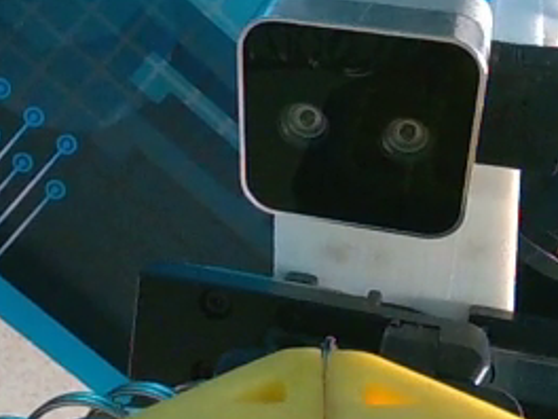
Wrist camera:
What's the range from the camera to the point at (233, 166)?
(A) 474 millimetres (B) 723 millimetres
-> (B)
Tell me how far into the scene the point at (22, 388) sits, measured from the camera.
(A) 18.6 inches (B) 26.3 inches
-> (B)
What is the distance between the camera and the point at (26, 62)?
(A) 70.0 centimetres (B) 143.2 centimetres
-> (A)
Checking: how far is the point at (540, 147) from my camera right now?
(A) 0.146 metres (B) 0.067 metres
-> (A)
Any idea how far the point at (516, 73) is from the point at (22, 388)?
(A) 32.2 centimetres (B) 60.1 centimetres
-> (B)
